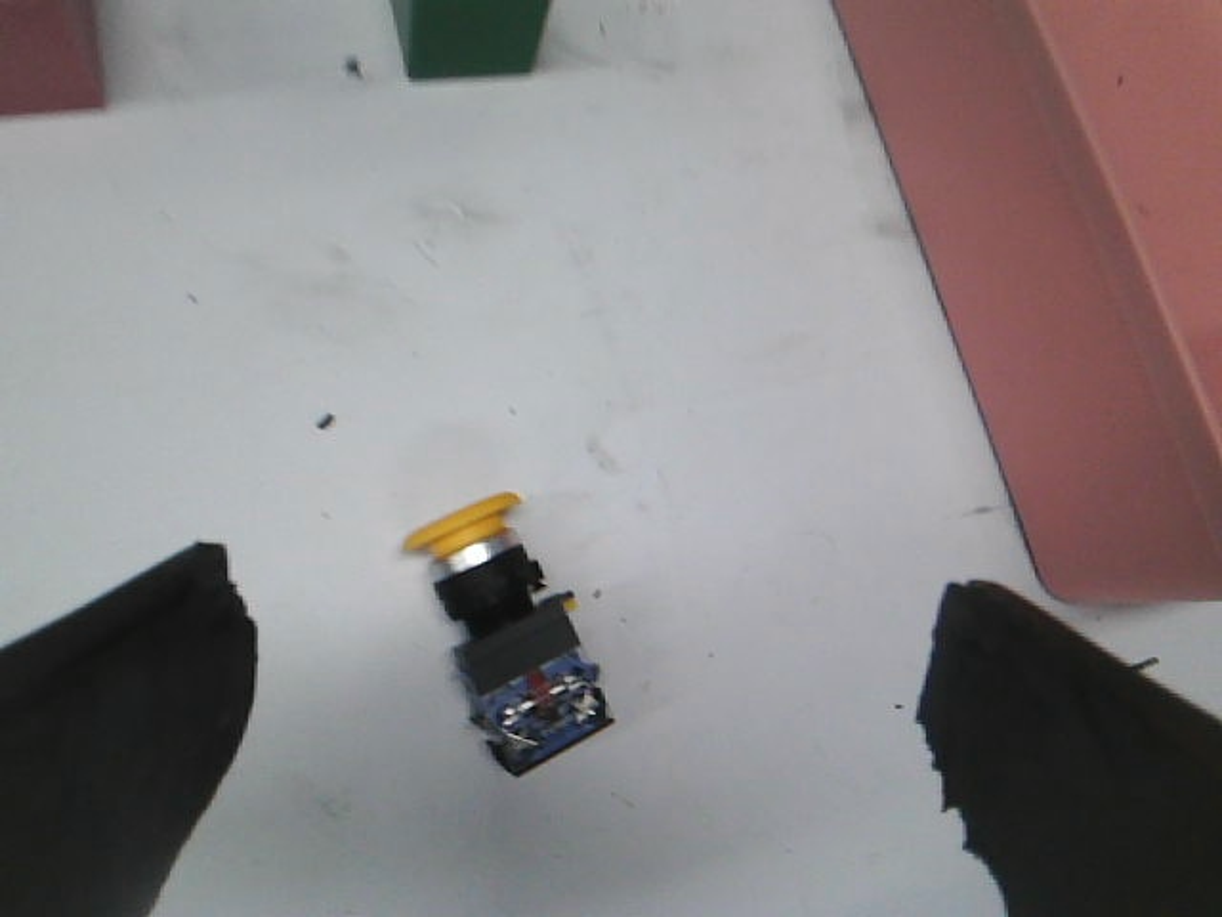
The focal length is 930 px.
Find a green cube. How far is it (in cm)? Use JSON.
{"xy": [447, 37], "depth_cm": 33.1}
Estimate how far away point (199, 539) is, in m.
0.285
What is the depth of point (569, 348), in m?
0.333
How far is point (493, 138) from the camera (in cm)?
35.0
